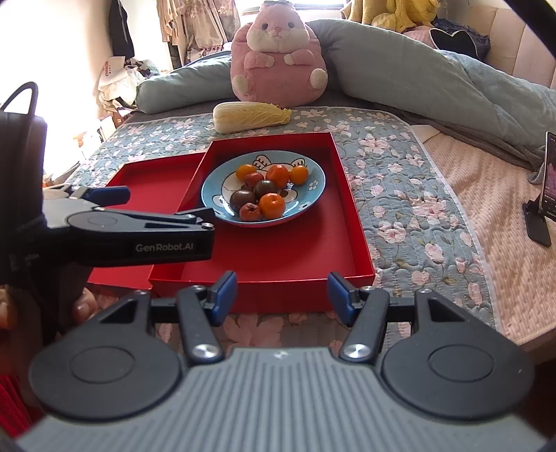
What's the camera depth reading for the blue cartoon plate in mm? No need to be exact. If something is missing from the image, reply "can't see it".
The blue cartoon plate sits about 435 millimeters away.
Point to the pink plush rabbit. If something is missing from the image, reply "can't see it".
x=278, y=58
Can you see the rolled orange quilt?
no
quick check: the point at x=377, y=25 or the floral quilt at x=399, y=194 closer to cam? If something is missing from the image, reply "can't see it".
The floral quilt at x=399, y=194 is in front.
